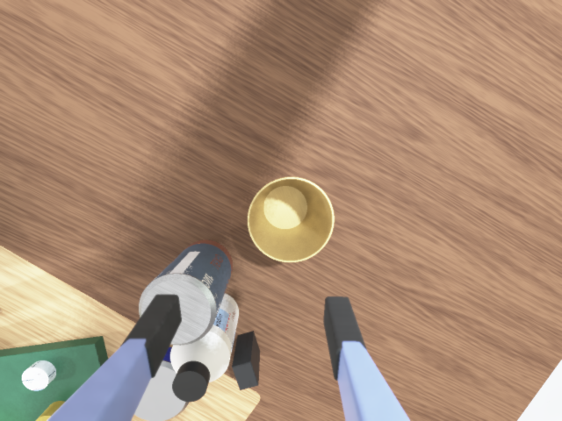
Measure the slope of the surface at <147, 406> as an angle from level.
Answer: 0 degrees
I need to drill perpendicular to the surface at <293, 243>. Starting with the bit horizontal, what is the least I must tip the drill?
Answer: 8 degrees
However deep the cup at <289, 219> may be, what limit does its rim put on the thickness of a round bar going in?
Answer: 7.8 cm
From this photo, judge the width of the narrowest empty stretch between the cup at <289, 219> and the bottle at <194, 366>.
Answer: 9.6 cm
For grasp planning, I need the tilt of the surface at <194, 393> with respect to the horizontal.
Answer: 0 degrees
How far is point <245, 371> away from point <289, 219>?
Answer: 18.0 cm
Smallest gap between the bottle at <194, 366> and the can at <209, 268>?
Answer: 0.5 cm
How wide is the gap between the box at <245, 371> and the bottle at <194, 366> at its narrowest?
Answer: 1.3 cm
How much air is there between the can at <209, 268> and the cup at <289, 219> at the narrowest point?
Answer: 5.0 cm
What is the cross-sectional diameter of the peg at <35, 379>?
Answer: 3.1 cm
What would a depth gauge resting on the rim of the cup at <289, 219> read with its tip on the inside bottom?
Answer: 8.7 cm
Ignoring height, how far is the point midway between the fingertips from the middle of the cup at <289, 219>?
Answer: 2.9 cm
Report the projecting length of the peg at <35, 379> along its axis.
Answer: 1.3 cm
